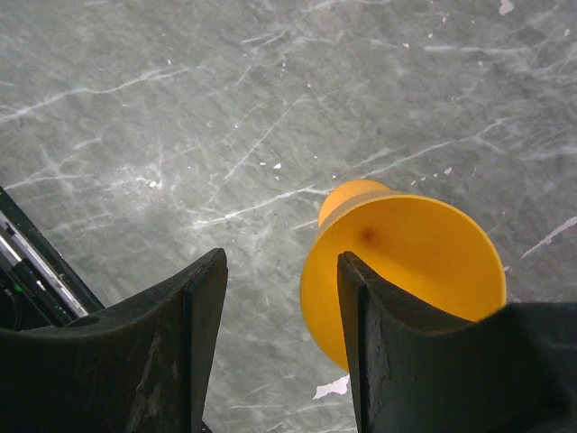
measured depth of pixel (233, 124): 30.1 cm.
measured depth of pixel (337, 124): 29.7 cm.
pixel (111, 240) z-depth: 32.1 cm.
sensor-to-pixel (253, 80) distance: 29.5 cm.
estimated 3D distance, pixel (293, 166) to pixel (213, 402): 23.9 cm.
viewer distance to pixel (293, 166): 30.4 cm.
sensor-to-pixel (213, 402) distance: 34.0 cm.
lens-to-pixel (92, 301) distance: 33.7 cm.
